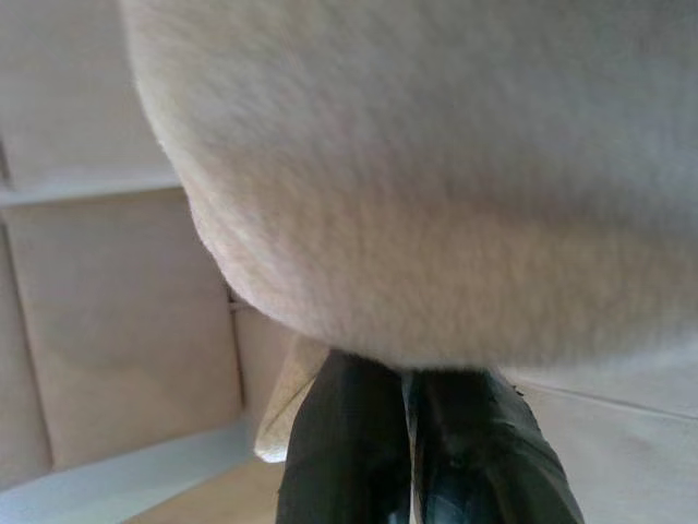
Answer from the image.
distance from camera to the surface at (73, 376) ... 87 cm.
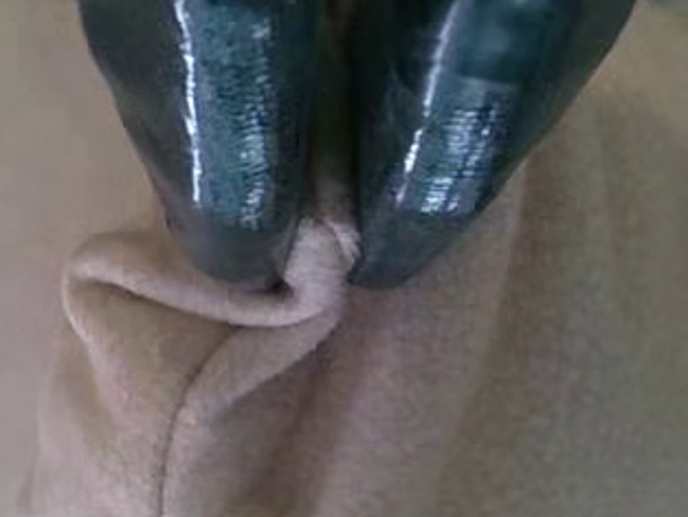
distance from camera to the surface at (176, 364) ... 10 cm.
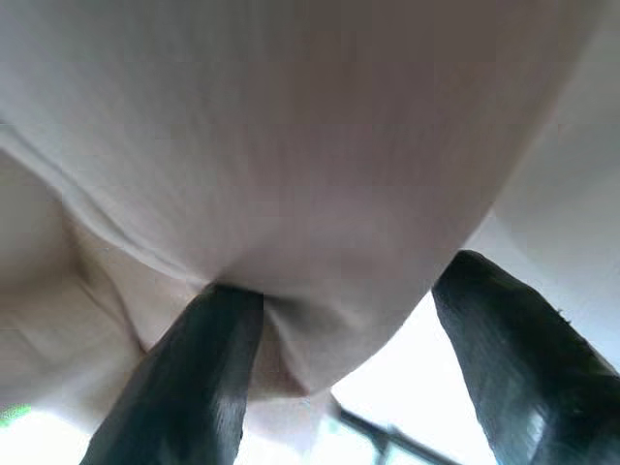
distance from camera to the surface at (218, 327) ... 7 cm.
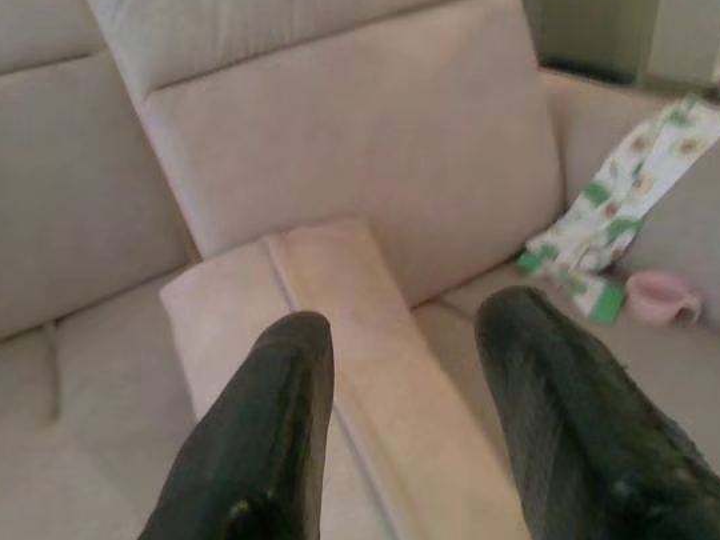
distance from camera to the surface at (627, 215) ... 80 cm.
